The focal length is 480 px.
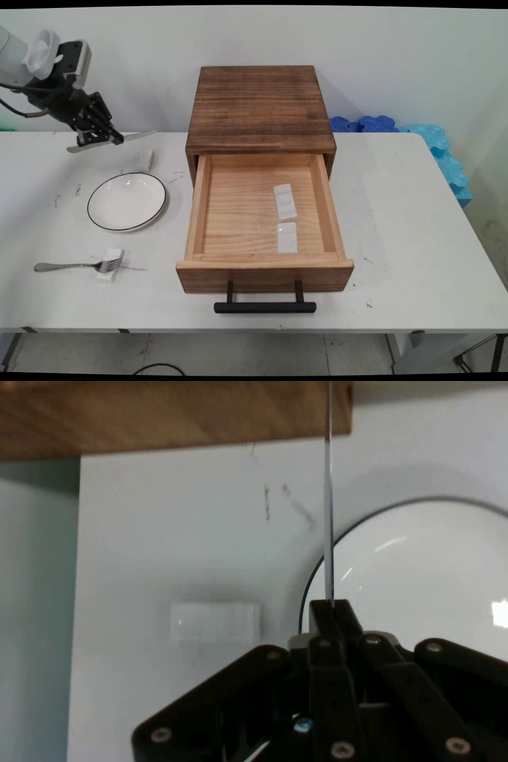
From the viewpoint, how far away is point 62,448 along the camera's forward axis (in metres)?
0.415

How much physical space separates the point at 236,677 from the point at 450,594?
0.256m

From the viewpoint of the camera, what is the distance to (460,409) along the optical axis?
350 mm

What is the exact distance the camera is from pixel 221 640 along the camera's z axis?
38.9cm

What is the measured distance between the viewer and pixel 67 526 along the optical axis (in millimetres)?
631

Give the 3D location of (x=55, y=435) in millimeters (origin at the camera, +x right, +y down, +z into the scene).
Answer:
(-155, -106, 380)

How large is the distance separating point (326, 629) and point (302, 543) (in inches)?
8.47

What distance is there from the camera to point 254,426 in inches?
14.02

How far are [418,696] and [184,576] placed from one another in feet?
1.018

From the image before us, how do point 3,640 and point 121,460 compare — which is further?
point 3,640

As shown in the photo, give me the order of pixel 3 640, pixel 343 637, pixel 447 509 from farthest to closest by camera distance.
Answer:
pixel 3 640
pixel 447 509
pixel 343 637

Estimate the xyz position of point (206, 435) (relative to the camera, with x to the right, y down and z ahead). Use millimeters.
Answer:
(-38, -106, 376)

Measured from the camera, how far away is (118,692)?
41.4 centimetres

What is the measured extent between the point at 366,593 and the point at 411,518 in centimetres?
6.2

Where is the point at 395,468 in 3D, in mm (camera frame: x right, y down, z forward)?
(105, -76, 360)

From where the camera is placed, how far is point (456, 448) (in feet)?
1.148

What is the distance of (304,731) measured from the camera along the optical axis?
0.108m

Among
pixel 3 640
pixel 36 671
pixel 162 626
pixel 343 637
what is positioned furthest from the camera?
pixel 36 671

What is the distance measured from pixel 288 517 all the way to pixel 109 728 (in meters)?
0.236

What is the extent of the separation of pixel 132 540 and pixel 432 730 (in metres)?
0.357

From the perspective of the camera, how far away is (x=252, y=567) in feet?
1.270

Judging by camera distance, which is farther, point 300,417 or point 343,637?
point 300,417
